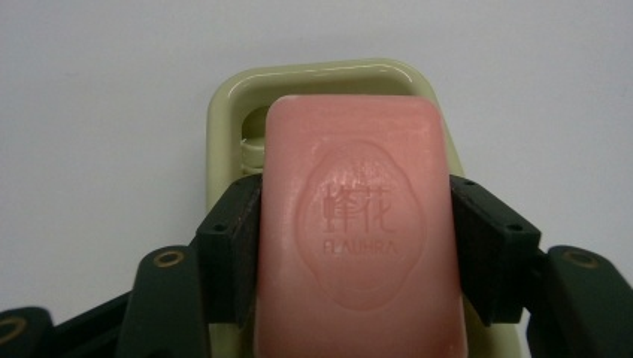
### Checking: how far is the pale green soap dish seen at (x=224, y=112) from my camera right now (cm)? Not visible? Then just say "NOT_FOUND".
11.5

### distance from camera to the point at (x=91, y=243) (cm)?
12.6

### Locate the pink soap bar with one point. Not visible? Then just say "NOT_FOUND".
(x=359, y=224)

### The point at (x=69, y=33) is how far from the point at (x=156, y=340) (cm)?
18.9

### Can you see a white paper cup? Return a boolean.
False

